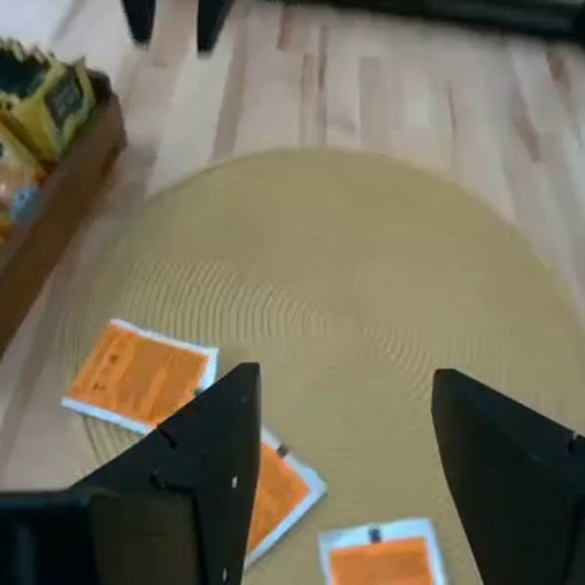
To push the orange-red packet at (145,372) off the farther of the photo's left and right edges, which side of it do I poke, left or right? left
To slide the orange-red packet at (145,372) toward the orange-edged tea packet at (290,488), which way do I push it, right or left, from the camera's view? right
